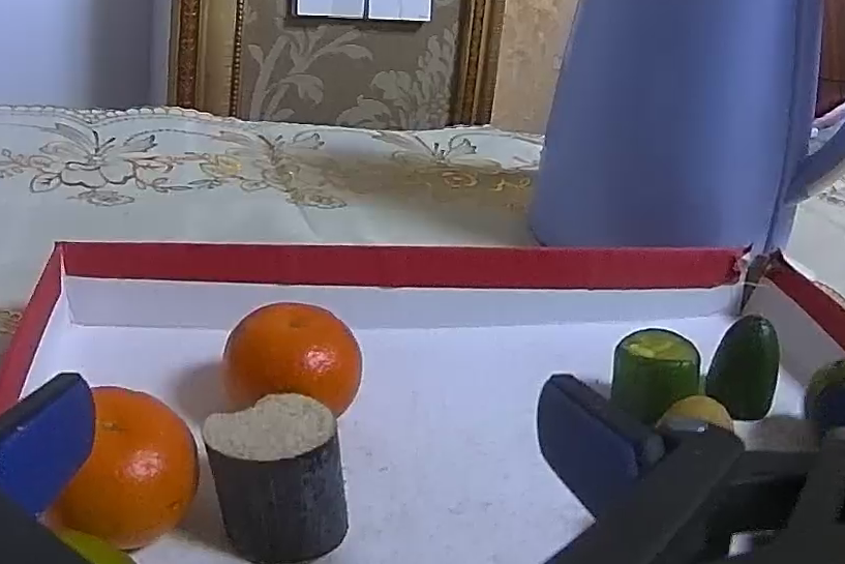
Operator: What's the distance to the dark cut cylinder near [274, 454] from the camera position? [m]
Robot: Looks like 0.182 m.
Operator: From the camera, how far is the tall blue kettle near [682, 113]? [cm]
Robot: Maybe 35.0 cm.
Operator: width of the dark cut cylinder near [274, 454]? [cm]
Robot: Approximately 3.2 cm.
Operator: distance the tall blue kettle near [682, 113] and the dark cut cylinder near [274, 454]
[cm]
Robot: Roughly 27.4 cm.
